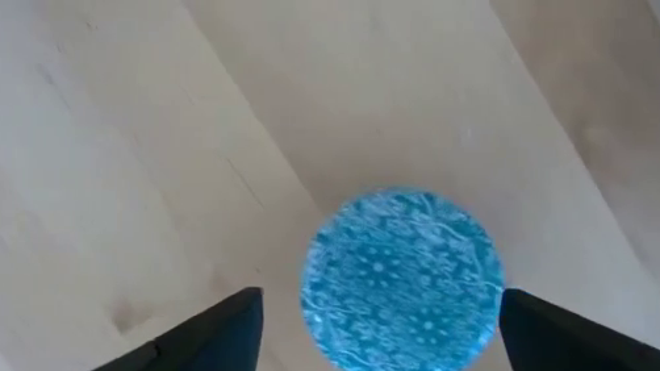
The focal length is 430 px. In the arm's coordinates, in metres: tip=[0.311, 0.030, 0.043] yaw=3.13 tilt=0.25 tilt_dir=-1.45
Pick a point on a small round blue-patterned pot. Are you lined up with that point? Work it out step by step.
Small round blue-patterned pot: pixel (401, 290)
Spot straight below the gripper: (384, 292)
Error right in the image ≈ 0.005 m
Error up in the image ≈ 0.000 m
Image right, in the arm's axes = (cos(yaw), sin(yaw)) = (cos(3.13), sin(3.13)) = (-1.000, 0.012)
Image up, in the arm's axes = (-sin(yaw), cos(yaw)) = (-0.012, -1.000)
Move = error right * image right + error up * image up = 0.005 * (-1.000, 0.012) + 0.000 * (-0.012, -1.000) = (-0.005, 0.000) m
New position = tip + move = (0.311, 0.030) + (-0.005, 0.000) = (0.306, 0.030) m
Distance to move = sqrt((-0.005)^2 + 0.000^2) = 0.005 m
Lined up (within 0.02 m)? 0.005 < 0.02, so yes
